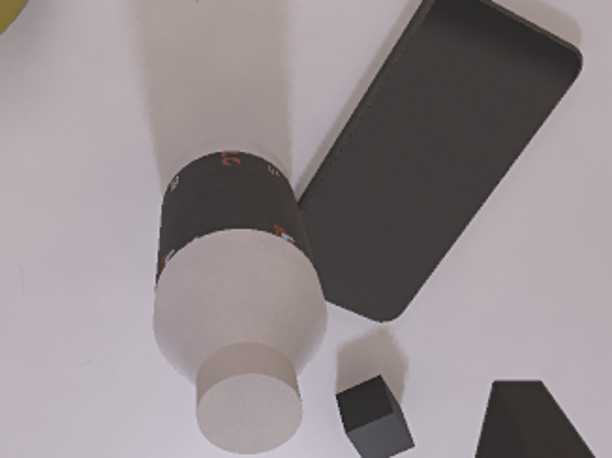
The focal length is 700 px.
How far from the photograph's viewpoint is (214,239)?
9.02 inches

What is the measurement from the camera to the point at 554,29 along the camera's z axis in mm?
297

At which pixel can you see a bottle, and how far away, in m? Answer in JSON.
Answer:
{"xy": [237, 291], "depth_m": 0.216}

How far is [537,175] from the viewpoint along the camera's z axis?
33.2cm

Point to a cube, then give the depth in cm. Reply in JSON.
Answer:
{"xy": [374, 421], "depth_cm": 36.0}

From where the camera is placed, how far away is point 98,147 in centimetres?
29.3

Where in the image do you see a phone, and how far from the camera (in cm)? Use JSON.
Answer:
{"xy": [428, 147], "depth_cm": 30.7}

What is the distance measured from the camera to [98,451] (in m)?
0.382

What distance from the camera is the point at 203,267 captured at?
221 millimetres
